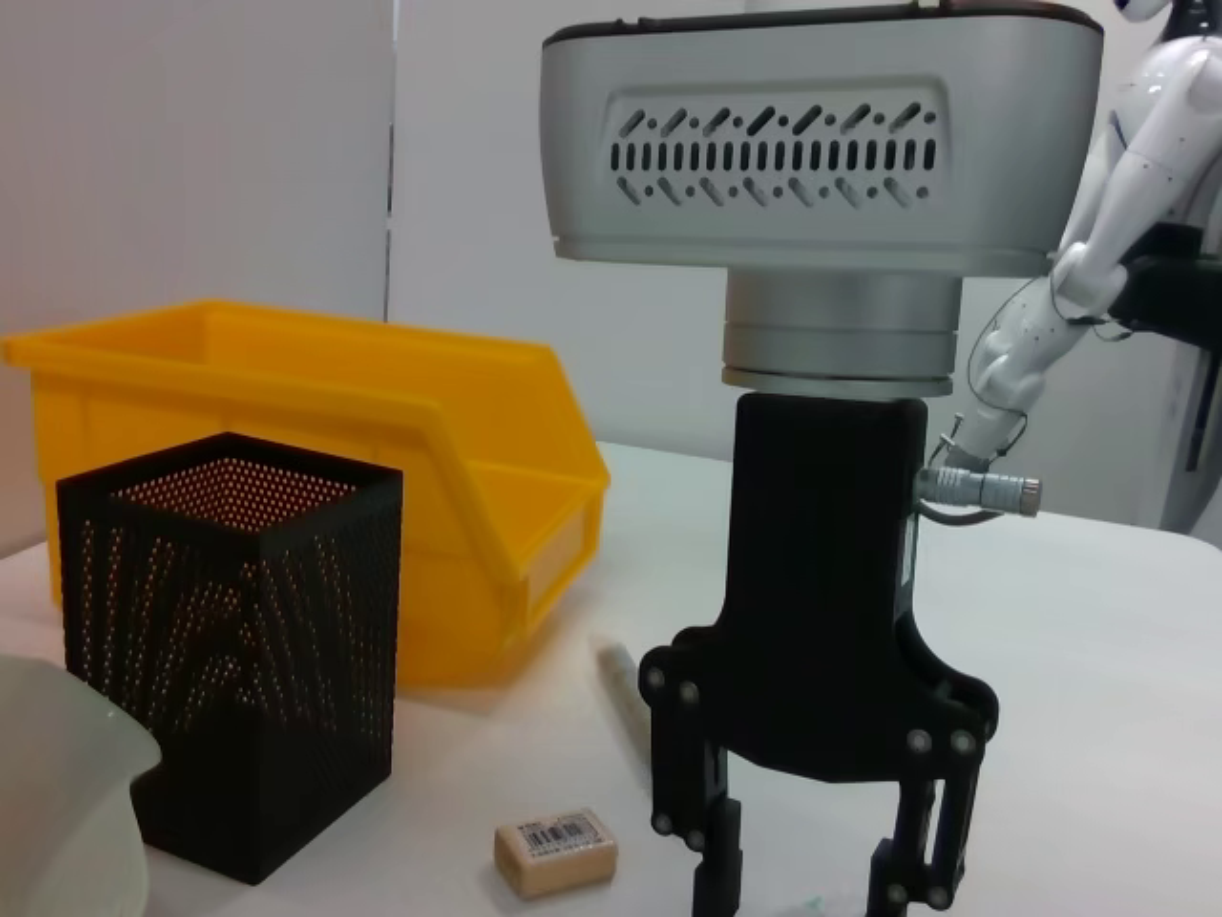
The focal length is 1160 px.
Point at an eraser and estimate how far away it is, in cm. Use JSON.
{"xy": [556, 853], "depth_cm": 34.4}
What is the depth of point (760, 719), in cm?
24.7
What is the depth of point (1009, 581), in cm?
63.4
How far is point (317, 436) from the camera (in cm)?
43.3
